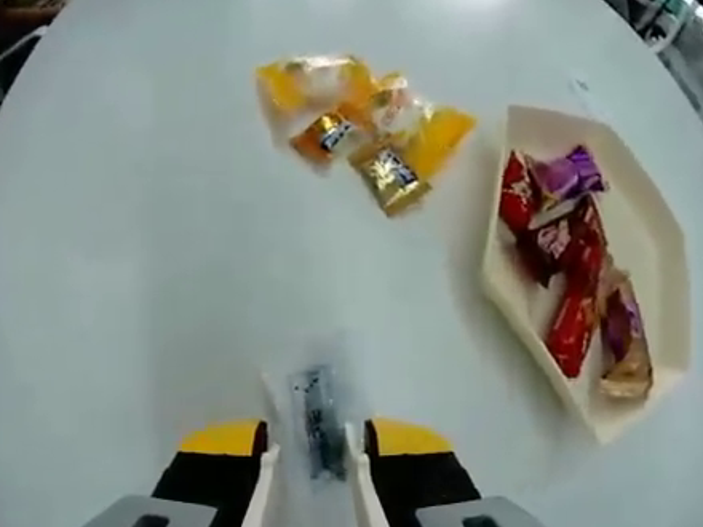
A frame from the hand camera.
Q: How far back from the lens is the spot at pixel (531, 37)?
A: 10.9 inches.
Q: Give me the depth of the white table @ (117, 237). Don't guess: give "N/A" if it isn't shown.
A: 5.9 inches.
